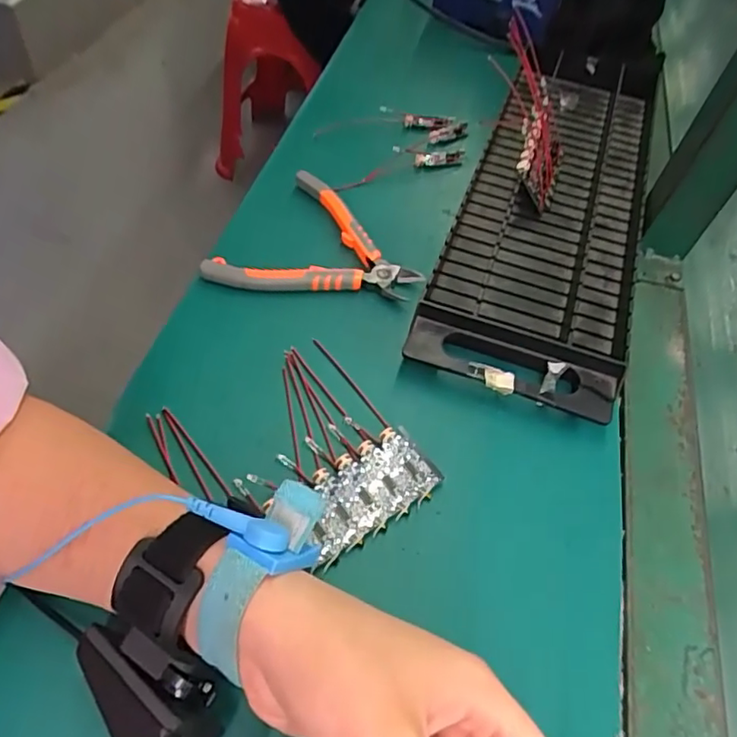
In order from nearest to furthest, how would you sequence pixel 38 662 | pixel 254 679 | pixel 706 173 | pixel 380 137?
pixel 254 679 → pixel 38 662 → pixel 706 173 → pixel 380 137

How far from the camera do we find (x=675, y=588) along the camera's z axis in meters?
0.316

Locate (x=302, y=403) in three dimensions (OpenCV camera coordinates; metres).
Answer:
(-0.041, 0.022, 0.360)

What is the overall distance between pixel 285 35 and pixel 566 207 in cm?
118.0

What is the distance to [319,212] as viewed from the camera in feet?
1.575

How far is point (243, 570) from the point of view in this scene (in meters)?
0.204

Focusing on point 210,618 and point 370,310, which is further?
point 370,310

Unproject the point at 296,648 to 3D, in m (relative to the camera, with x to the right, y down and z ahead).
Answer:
(-0.023, 0.090, 0.190)

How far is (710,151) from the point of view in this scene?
0.383m

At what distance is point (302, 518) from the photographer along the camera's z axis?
221mm

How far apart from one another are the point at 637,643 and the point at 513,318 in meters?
0.214

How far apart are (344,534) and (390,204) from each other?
31.1cm

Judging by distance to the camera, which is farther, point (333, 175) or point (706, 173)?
point (333, 175)

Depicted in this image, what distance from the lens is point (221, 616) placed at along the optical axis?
0.669 feet

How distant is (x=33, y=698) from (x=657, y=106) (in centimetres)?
61.5

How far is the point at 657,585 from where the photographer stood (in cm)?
31.6

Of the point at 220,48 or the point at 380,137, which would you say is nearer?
the point at 380,137

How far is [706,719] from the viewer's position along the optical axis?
0.281 m

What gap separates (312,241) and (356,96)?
0.312 meters

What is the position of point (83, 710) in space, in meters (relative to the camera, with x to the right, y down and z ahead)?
(-0.127, 0.153, 0.262)

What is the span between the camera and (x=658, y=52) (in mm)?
593

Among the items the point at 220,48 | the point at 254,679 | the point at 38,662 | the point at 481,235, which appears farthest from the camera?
the point at 220,48

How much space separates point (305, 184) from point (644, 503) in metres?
0.343
